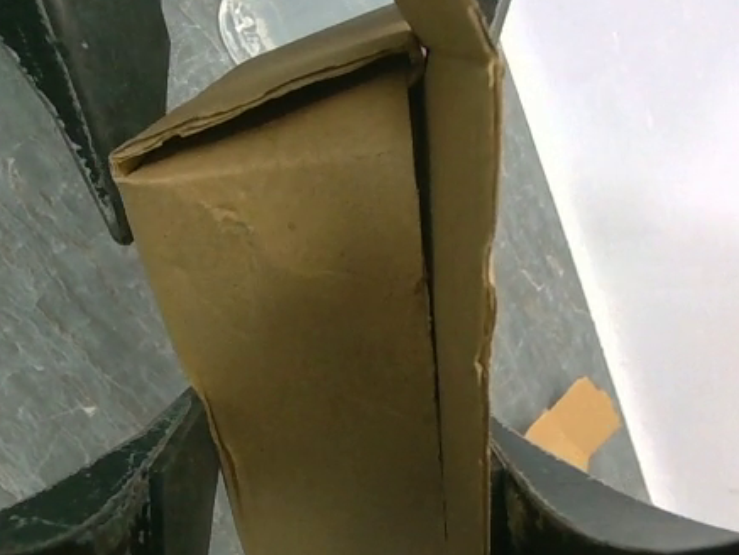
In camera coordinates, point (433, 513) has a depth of 0.12 meters.
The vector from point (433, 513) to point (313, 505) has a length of 0.02 meters.
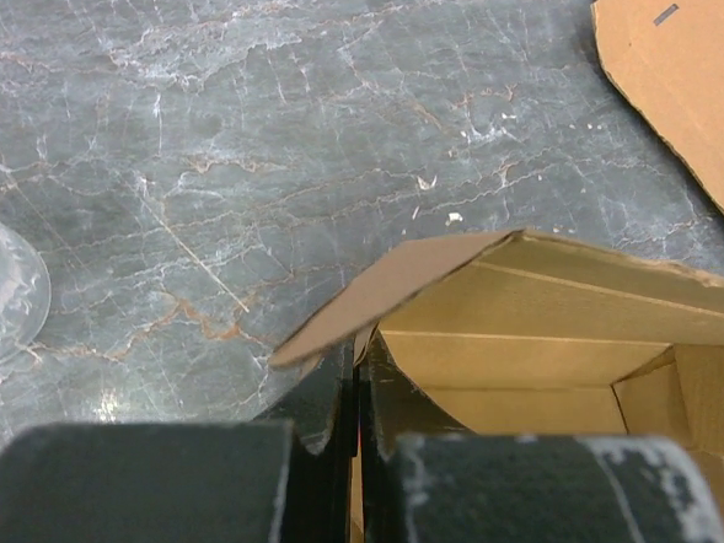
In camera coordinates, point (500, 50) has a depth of 0.30 meters.
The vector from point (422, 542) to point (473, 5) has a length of 0.33 meters.
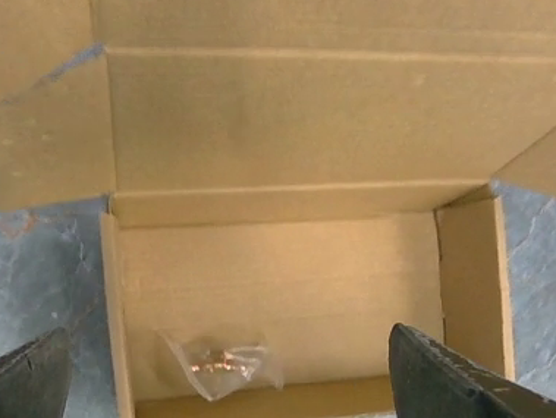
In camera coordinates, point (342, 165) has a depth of 0.23 meters.
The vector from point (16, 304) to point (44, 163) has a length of 0.10 meters.
